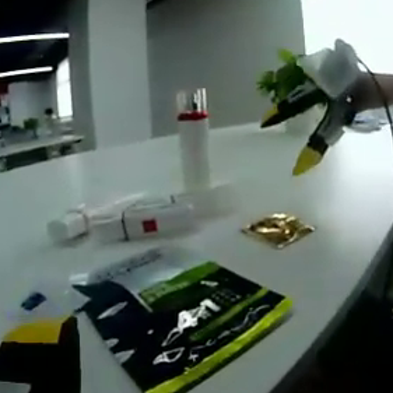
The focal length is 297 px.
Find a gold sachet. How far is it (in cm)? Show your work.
Location: (277, 228)
Edge pixels: (242, 230), (312, 230)
Span in the image = 312 - 242 = 70 px
Actual span ≈ 7.7 cm
Depth = focal length × actual span / span in the image = 297 × 7.7 / 70 = 32.7 cm
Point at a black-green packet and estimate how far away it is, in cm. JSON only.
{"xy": [182, 319], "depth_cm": 18.5}
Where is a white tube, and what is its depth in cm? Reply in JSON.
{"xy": [134, 221], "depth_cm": 31.9}
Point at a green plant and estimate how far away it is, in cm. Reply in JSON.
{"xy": [280, 80], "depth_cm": 114.9}
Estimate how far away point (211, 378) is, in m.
0.14
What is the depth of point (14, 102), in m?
4.13
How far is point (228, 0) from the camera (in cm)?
281.0
